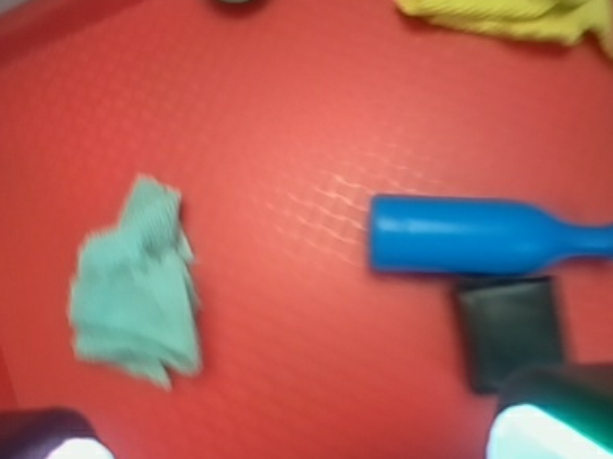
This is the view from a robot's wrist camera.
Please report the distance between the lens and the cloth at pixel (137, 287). 0.232 m
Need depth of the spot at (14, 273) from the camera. 0.262 m
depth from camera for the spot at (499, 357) 0.216 m
